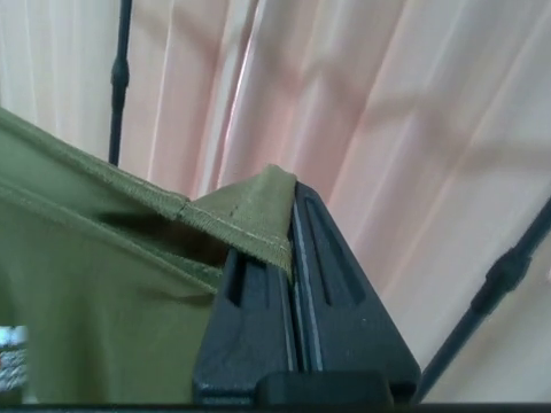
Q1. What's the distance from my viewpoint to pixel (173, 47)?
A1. ~0.916 m

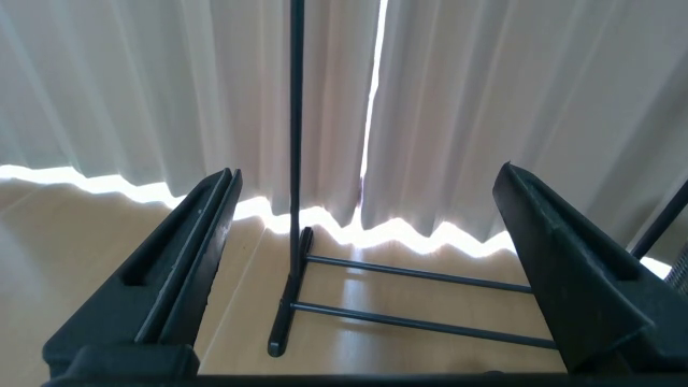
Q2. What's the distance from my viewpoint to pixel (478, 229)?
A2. ~1.081 m

